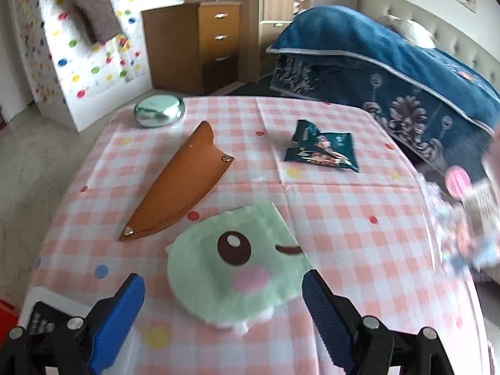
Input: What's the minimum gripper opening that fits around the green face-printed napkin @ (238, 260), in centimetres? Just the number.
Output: 8.6
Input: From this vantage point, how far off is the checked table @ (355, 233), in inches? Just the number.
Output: 6.6
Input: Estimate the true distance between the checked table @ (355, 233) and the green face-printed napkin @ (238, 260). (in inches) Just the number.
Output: 4.1
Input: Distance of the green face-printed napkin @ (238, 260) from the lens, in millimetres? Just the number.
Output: 143
